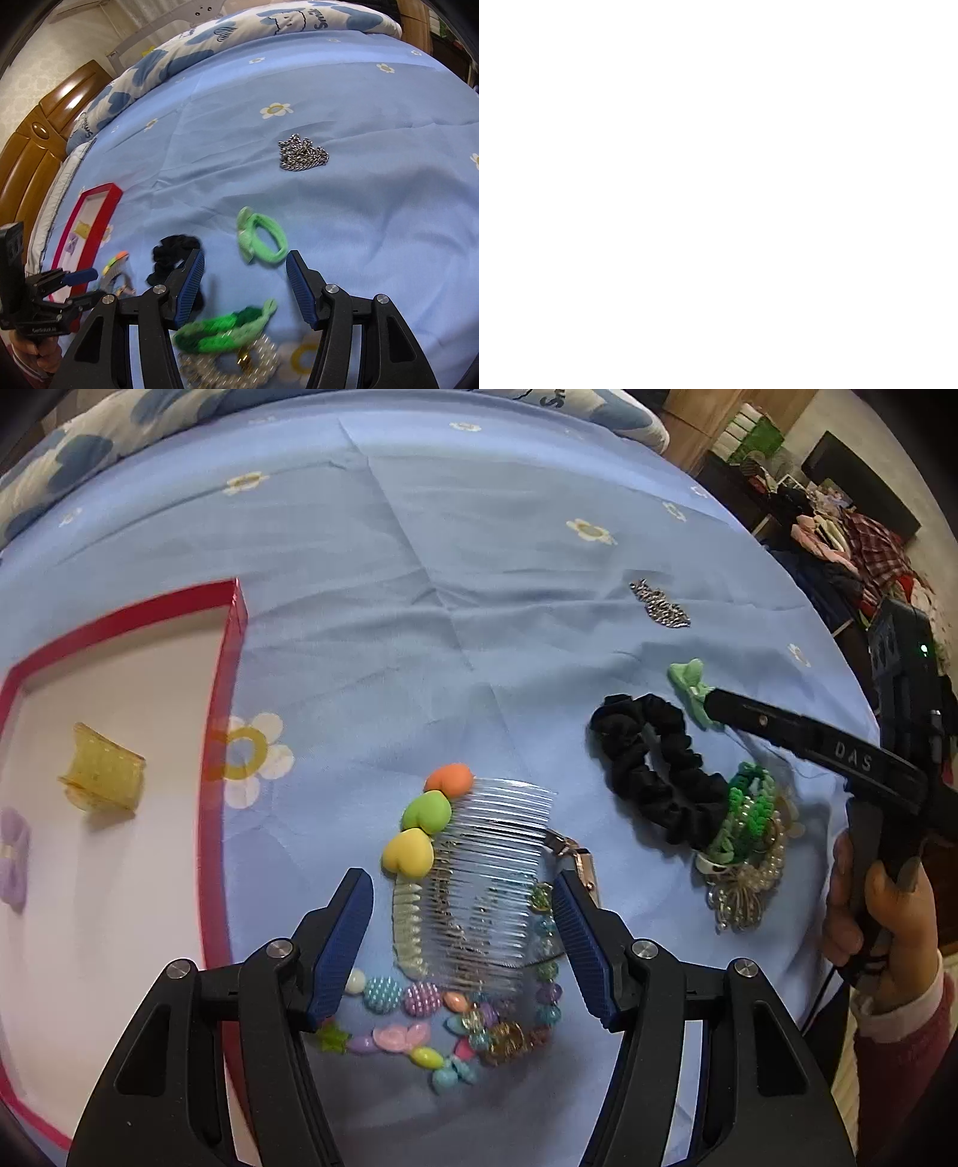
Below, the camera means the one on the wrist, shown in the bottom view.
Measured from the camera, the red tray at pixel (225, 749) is 5 inches away.
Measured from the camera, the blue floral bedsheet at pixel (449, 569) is 8 inches away.
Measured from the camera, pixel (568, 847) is 5 inches away.
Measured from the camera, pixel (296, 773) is 5 inches away.
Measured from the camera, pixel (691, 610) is 10 inches away.
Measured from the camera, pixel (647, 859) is 6 inches away.
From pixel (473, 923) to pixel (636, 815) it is 4 inches.
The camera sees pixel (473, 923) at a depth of 5 inches.
